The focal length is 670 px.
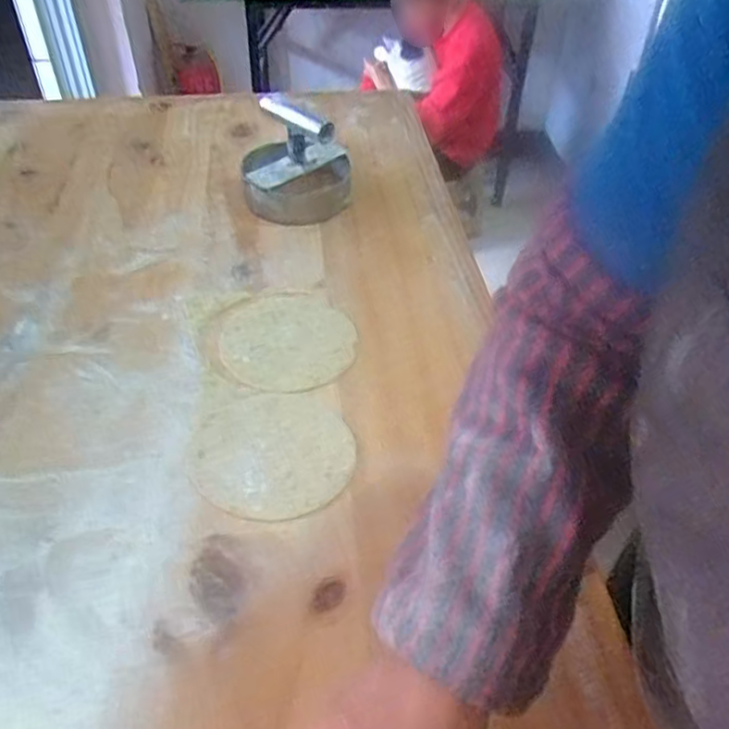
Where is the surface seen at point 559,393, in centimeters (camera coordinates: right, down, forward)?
(9.8, 1.5, 33.7)

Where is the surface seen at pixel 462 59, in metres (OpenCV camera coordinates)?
(0.253, -0.790, 1.736)

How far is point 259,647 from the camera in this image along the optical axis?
0.444 metres

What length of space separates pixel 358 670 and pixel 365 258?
45.2 centimetres

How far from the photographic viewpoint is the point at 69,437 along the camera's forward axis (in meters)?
0.564

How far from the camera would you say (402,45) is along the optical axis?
175.5cm

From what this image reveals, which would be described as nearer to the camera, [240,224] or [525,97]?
[240,224]

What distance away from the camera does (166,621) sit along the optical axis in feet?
1.479

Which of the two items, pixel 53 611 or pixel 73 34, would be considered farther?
pixel 73 34

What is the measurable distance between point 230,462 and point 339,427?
0.097 m

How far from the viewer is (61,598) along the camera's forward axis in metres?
0.461

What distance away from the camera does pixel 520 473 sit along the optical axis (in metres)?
0.338

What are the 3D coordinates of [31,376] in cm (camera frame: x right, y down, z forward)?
(-30.2, 1.1, 60.9)

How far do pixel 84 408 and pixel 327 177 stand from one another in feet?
1.355

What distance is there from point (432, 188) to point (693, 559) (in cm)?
70.1

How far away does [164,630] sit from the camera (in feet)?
1.466

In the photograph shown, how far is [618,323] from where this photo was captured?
33.2 cm

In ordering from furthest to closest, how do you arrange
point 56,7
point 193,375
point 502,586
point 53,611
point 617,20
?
point 617,20 → point 56,7 → point 193,375 → point 53,611 → point 502,586

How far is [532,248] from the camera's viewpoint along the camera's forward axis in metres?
0.382

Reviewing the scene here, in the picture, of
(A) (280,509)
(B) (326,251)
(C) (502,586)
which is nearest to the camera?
(C) (502,586)

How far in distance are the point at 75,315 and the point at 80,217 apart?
0.601 feet

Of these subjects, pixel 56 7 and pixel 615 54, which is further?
pixel 615 54

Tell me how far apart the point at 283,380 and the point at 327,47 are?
1821 mm
